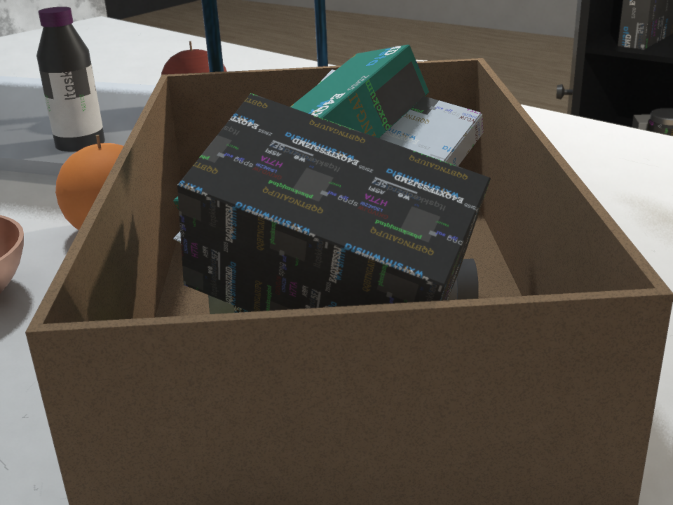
**Question:** Estimate the distance that separates the box at <321, 215> and the bottle at <68, 82>. Give it in inches.
**Answer:** 21 inches

**Question:** From the camera, how far is the spot at <40, 435>? Give it in inches.
**Answer:** 18 inches

**Question:** the depth at the box at <321, 215>? Give it in inches.
**Answer:** 14 inches

**Question:** Give the 3D distance separating the spot at <72, 59> and the spot at <600, 416>. Give it in inches.
**Answer:** 24 inches

**Question:** The spot at <600, 416>: more than 8 inches from the lens or not? True or false?
**Answer:** true

**Question:** If you measured straight from the spot at <79, 423> to the spot at <410, 361> with a ruler, what would you get? Give it in inches.
**Answer:** 6 inches

